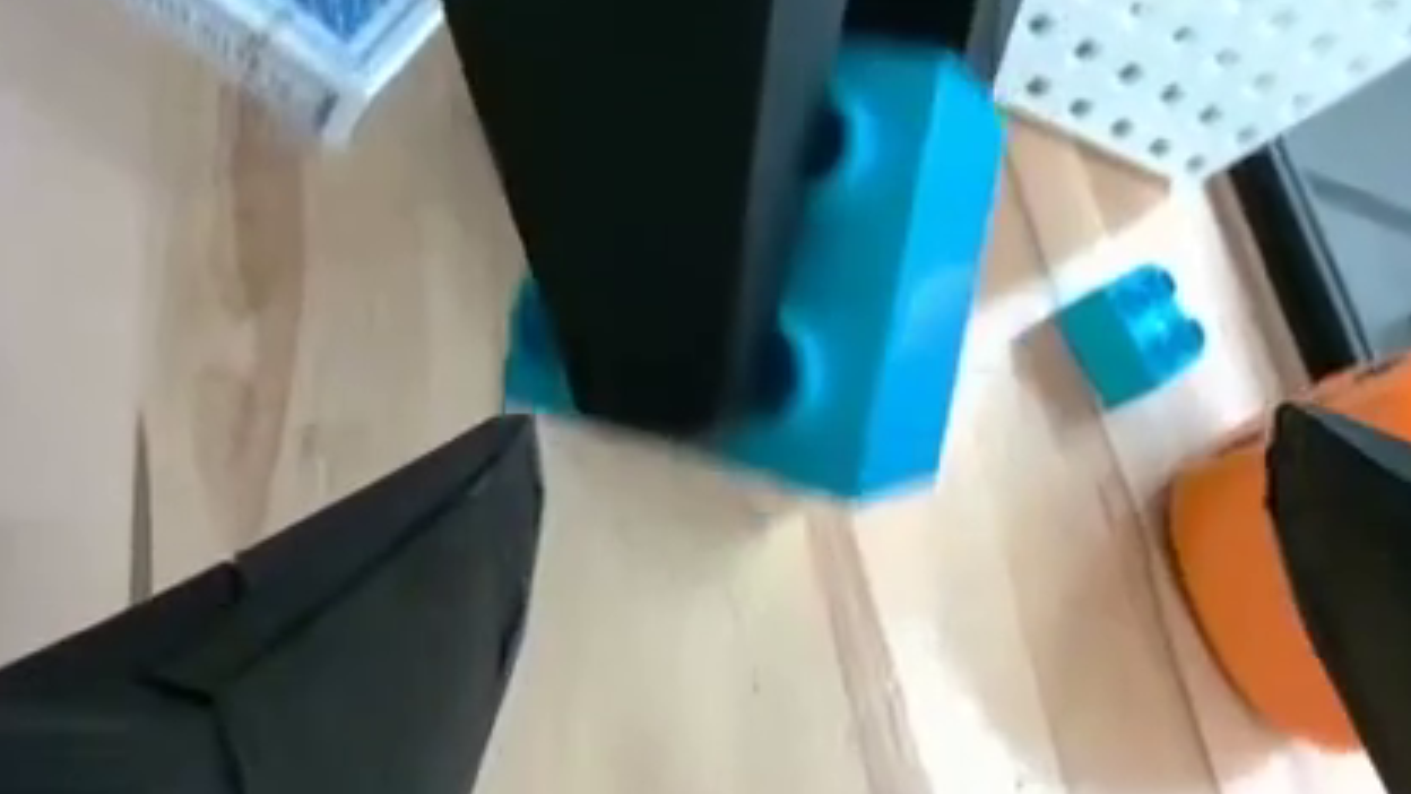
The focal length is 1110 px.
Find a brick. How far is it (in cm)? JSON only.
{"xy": [883, 276], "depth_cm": 7.9}
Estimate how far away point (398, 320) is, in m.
0.191
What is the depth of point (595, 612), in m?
0.191
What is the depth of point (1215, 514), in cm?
28.1
